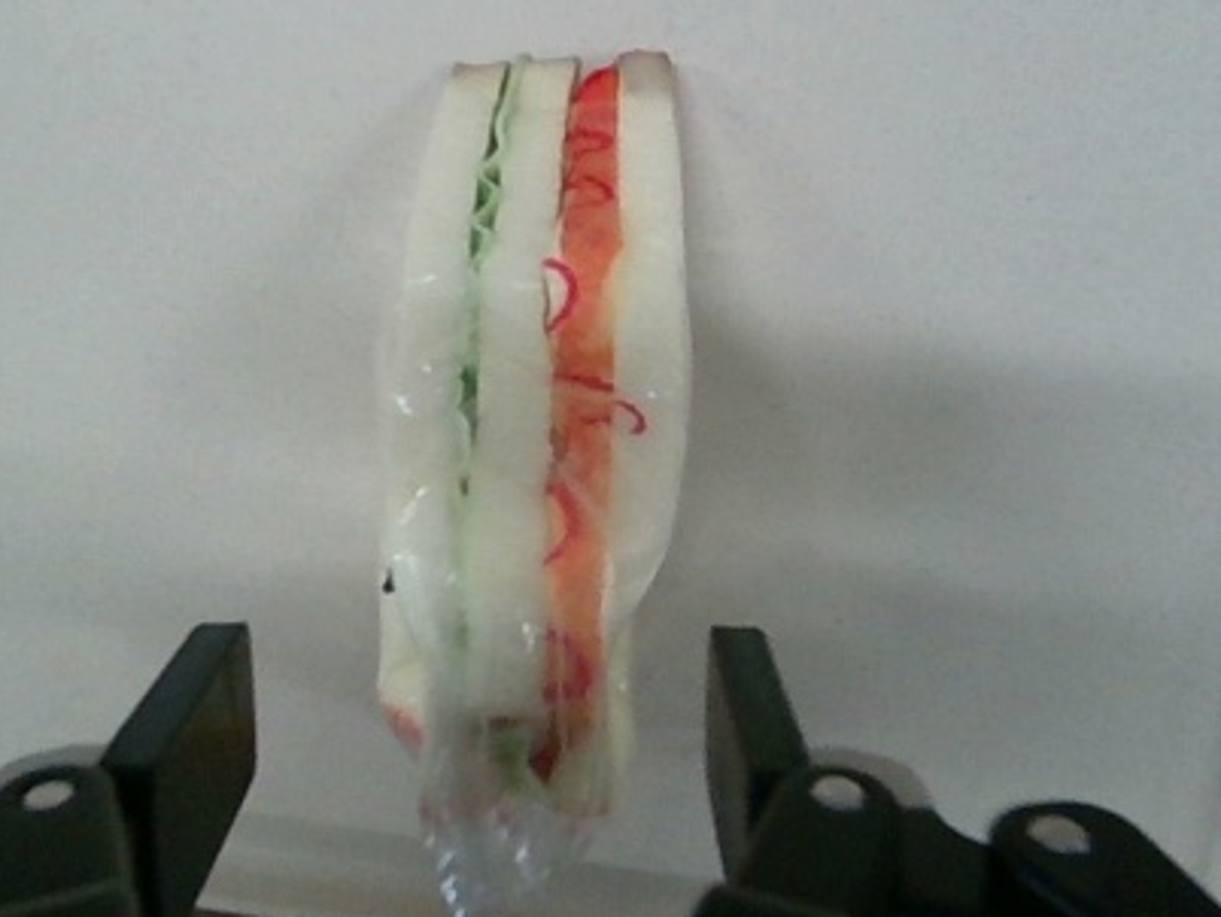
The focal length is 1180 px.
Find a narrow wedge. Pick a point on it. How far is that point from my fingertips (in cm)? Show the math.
Where the fingertips would meet: pixel (485, 672), depth ≈ 16.3 cm
Narrow wedge: pixel (530, 466), depth ≈ 18.9 cm
Ahead = object depth - fingertip depth = 18.9 - 16.3 = 2.6 cm
Right of the fingertips ≈ 0.5 cm
Down from the fingertips ≈ -2.5 cm
Distance = √(ahead² + right² + down²) = √(2.6² + 0.5² + (-2.5)²) = 3.6 cm
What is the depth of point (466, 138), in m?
0.220
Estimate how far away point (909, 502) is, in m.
0.264
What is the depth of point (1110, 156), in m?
0.251
